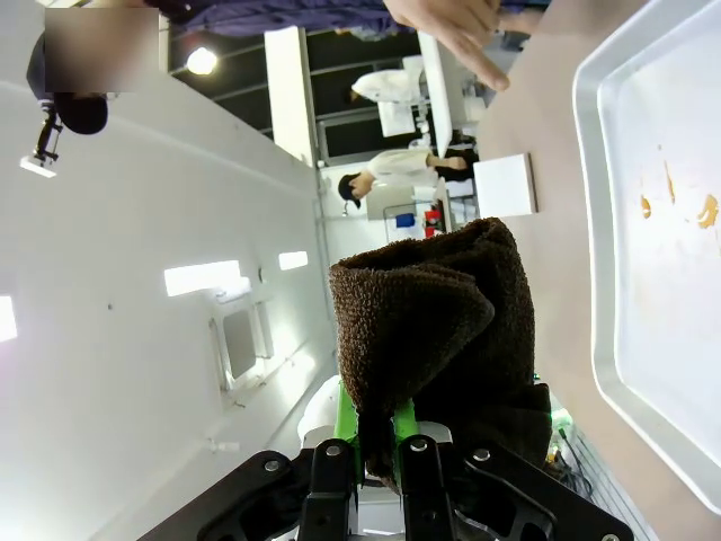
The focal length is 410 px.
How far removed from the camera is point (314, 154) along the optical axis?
21.937 ft

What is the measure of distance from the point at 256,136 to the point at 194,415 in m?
3.16

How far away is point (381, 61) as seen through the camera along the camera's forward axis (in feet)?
20.25

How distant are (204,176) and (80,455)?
94.35 inches

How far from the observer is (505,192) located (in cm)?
70.0

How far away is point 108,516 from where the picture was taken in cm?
154.9

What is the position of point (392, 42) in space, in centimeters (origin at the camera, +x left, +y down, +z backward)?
(-52.2, -389.7, -599.4)

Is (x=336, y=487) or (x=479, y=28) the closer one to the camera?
(x=336, y=487)

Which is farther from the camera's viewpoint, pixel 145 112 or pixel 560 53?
pixel 145 112

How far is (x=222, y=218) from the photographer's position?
342.6cm

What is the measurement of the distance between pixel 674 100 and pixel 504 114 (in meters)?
0.59

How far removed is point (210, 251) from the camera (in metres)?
3.14

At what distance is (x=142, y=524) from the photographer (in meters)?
1.75

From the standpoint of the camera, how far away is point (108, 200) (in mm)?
2044

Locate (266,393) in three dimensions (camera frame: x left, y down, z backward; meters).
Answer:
(0.885, 1.074, -3.692)

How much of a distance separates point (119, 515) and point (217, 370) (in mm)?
1463

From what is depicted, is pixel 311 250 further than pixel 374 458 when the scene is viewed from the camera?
Yes

